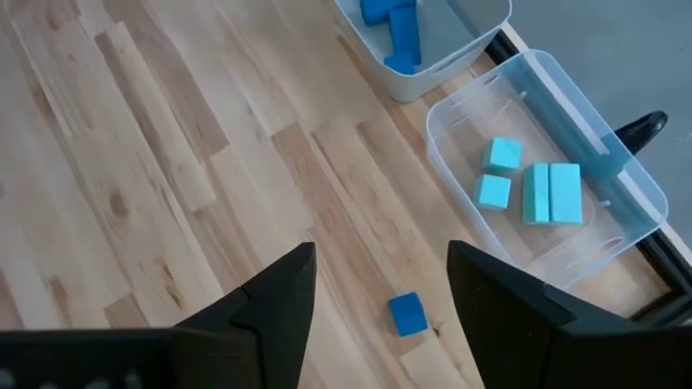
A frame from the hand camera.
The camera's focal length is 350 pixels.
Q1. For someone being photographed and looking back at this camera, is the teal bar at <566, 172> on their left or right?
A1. left

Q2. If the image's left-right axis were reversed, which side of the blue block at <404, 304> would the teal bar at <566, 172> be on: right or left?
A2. left

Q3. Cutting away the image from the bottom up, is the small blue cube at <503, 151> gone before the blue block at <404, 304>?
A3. no

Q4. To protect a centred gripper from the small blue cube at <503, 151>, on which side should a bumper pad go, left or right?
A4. right

